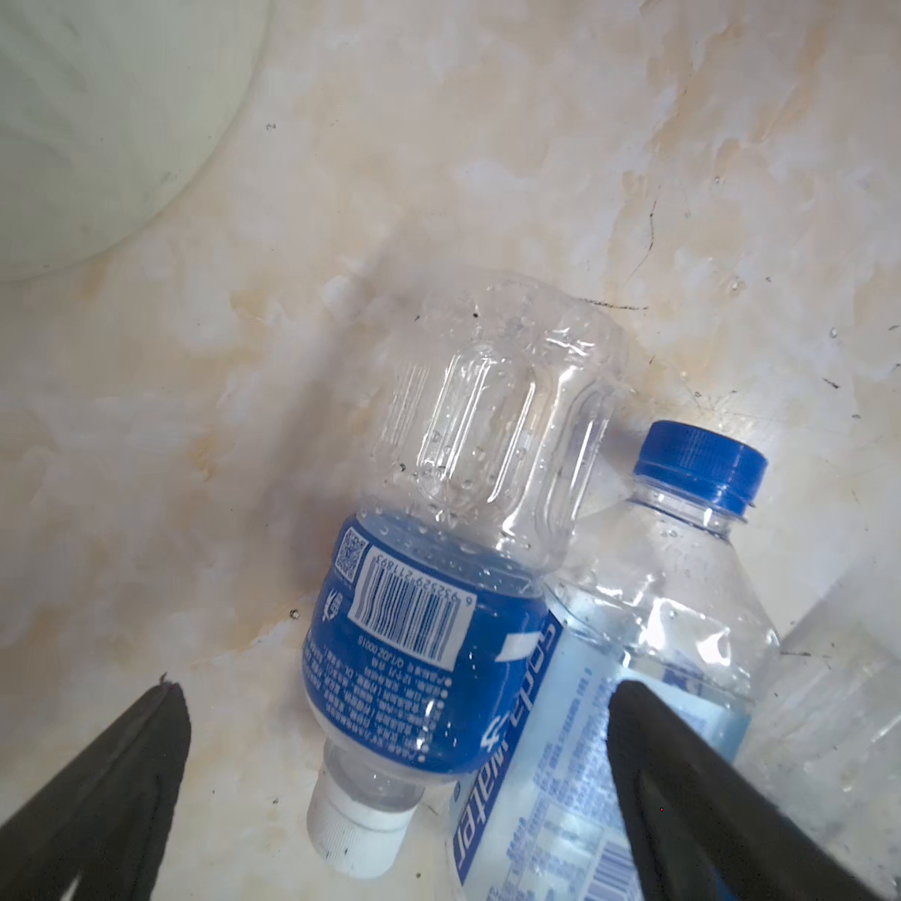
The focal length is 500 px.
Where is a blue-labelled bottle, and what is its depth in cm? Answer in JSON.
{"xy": [505, 361], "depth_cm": 12.6}
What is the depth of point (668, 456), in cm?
14.9
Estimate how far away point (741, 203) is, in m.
0.182
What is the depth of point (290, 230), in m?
0.183
